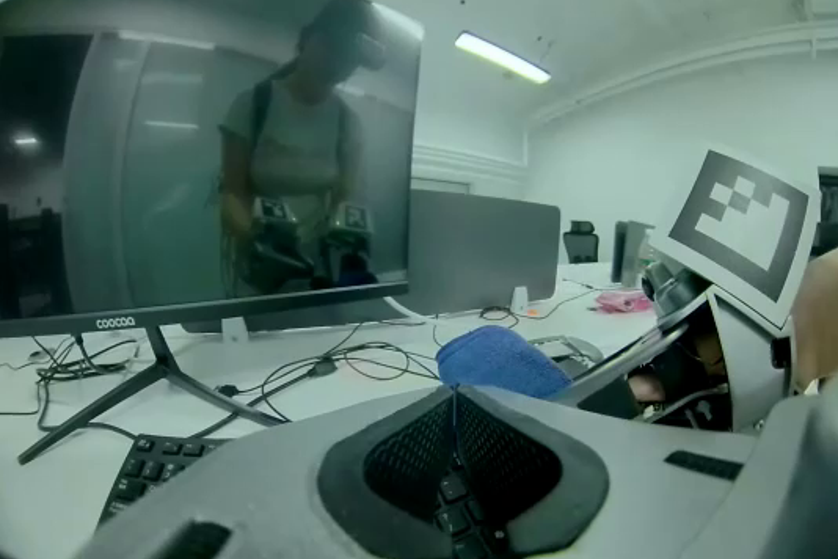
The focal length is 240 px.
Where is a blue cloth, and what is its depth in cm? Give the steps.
Location: (487, 357)
Endpoints: (440, 350), (558, 368)
Span in pixels = √((558 − 440)² + (368 − 350)²) = 119 px
Physical span ≈ 8.8 cm
Distance from the camera = focal length × physical span / span in pixels = 240 × 8.8 / 119 = 17.7 cm
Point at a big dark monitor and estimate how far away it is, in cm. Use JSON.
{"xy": [262, 107], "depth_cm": 16.2}
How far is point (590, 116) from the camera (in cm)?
252.8
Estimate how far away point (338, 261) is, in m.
0.231
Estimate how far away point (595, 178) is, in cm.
261.1
